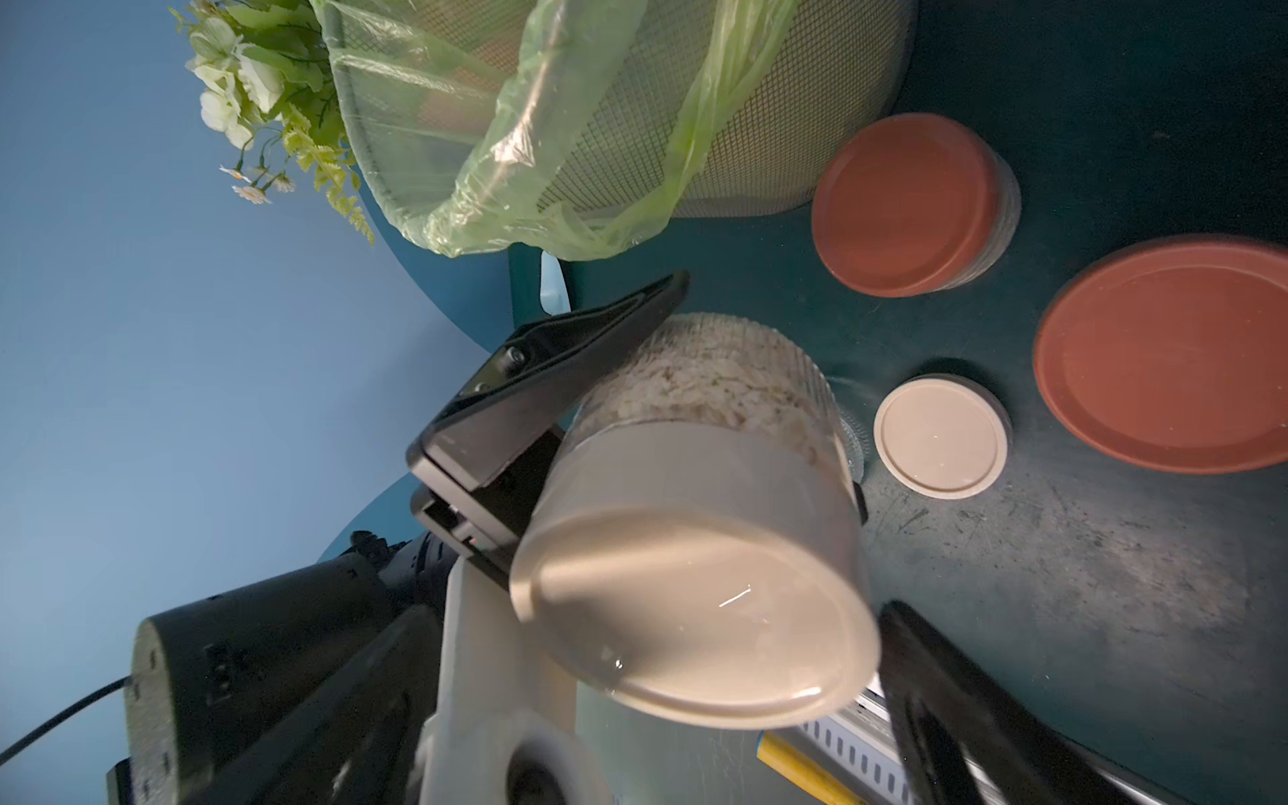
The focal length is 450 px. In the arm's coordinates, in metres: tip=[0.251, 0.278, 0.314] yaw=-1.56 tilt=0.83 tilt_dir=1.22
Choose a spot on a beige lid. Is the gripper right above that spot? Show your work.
Beige lid: at (941, 428)
Going straight down, the gripper lands at: (671, 617)
Offset right in the image: about -0.012 m (measured parallel to the ground, though from here the point appears right of the landing spot)
Offset up in the image: about -0.025 m (measured parallel to the ground, though from here the point appears above the landing spot)
Image right, in the arm's axes = (cos(yaw), sin(yaw)) = (cos(-1.56), sin(-1.56)) = (0.011, -1.000)
Image up, in the arm's axes = (-sin(yaw), cos(yaw)) = (1.000, 0.011)
Move = offset right * image right + offset up * image up = -0.012 * (0.011, -1.000) + (-0.025) * (1.000, 0.011) = (-0.025, 0.012) m
Goal = tip + move = (0.251, 0.278) + (-0.025, 0.012) = (0.226, 0.290) m
Length of the move = sqrt((-0.025)^2 + 0.012^2) = 0.028 m
Lined up (within 0.02 m)? 0.028 >= 0.02, so no
